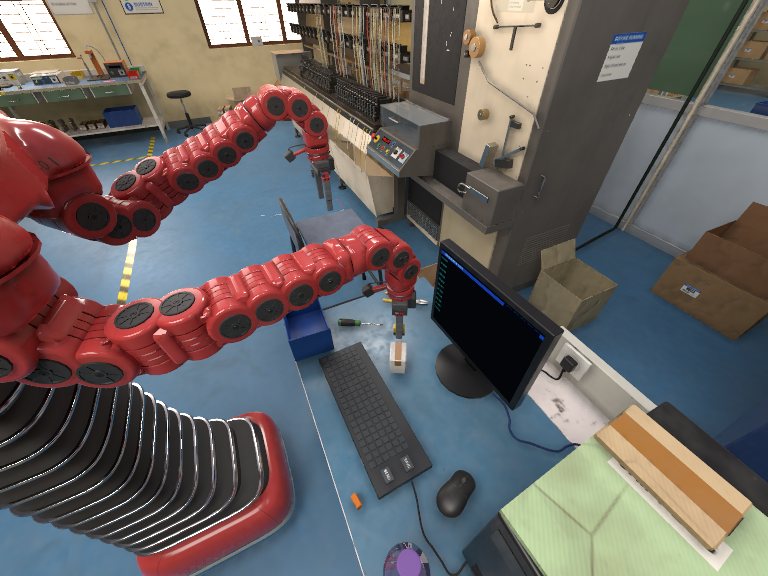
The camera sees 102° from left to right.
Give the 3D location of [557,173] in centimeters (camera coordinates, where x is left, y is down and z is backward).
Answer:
(-88.5, -58.4, -159.8)

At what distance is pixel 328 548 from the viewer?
3.953 ft

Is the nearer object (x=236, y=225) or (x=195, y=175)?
(x=195, y=175)

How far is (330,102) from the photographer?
2.89 m

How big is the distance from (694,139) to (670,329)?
4.497 feet

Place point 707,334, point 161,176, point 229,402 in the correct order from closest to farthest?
point 161,176 < point 229,402 < point 707,334

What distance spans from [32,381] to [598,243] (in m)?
3.23

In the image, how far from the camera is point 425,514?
2.329 ft

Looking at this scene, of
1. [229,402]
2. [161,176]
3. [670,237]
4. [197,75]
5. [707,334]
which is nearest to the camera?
[161,176]

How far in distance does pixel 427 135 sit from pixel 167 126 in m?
5.28

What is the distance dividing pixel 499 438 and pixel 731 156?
8.658 ft

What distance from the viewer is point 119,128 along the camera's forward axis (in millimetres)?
4519

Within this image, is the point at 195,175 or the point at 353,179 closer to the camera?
the point at 195,175

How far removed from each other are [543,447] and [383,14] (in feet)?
8.95

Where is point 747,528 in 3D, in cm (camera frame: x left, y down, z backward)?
(-47.3, 31.3, -40.8)

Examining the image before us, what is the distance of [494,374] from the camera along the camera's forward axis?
822mm

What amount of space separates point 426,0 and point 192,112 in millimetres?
5046

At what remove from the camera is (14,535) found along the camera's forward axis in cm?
124.9

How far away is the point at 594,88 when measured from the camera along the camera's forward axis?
135.9cm

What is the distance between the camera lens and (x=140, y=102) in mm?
4875

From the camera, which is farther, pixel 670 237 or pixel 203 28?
pixel 203 28

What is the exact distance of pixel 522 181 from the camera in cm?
155.2

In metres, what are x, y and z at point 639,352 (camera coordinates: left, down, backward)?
(-1.499, 0.378, -1.838)
